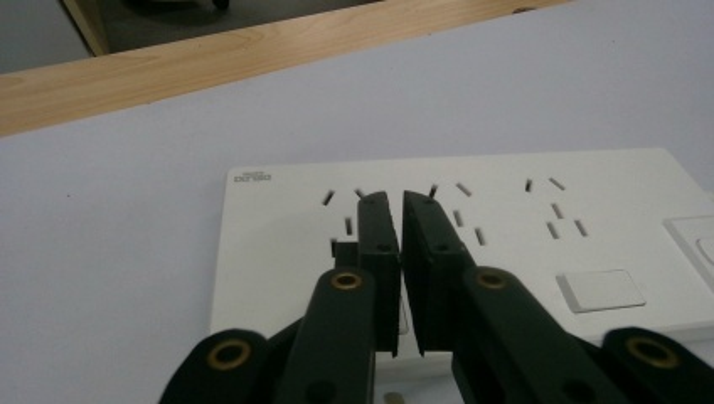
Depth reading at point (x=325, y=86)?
Roughly 9.2 inches.
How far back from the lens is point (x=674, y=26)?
Roughly 12.4 inches.
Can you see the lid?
No.
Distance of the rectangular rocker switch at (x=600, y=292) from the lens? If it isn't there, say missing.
Roughly 5.1 inches.
